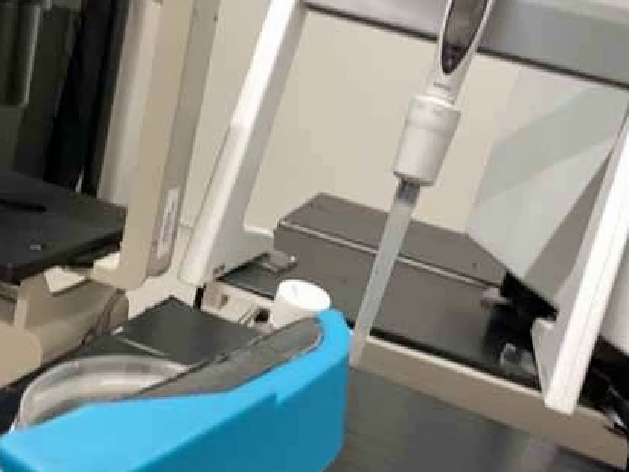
[INFO] depth reading for point column 533, row 256 (metres): 0.59
[INFO] depth at point column 60, row 82 (metres): 1.27
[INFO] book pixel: Not found.
[INFO] the petri dish at column 99, row 375 vs point column 137, row 79 nearer: petri dish at column 99, row 375
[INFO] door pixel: Not in view.
